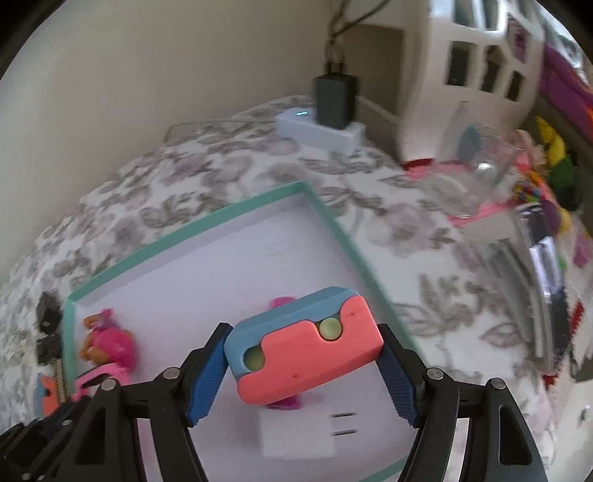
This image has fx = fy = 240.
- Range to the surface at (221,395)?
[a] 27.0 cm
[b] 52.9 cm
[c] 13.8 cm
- [c] 13.8 cm
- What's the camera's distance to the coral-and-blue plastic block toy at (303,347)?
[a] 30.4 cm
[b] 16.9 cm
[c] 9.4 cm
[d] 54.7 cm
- [c] 9.4 cm
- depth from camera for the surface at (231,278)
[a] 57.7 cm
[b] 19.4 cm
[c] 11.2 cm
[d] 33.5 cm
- [b] 19.4 cm
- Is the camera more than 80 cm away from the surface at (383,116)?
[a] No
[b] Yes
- [a] No
